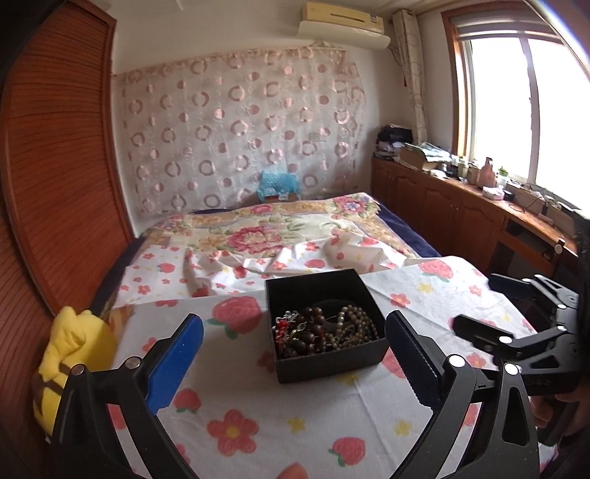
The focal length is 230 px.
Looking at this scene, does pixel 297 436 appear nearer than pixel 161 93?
Yes

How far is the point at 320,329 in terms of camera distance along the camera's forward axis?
0.257 m

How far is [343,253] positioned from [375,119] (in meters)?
1.785

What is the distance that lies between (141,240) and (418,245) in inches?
56.83

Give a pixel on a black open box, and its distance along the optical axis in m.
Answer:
(295, 365), 0.204 m

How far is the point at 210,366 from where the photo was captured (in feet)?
0.800

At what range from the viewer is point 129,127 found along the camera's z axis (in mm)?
1417

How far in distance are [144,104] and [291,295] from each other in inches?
85.27

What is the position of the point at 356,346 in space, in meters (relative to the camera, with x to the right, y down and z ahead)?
(0.062, 0.095, 0.205)

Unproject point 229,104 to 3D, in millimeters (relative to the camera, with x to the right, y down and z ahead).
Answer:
(-555, -1252, 1599)

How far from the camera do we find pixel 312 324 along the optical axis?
26.9 centimetres

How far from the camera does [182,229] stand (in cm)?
117.7

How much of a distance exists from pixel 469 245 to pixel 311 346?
143.8cm

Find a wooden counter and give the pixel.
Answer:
(461, 206)

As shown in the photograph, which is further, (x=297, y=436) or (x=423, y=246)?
(x=423, y=246)

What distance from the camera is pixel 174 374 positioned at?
0.238 ft

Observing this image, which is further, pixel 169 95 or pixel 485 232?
pixel 169 95

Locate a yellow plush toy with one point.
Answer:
(74, 354)

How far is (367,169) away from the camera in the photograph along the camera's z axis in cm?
215.1

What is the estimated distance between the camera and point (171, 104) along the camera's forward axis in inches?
56.92
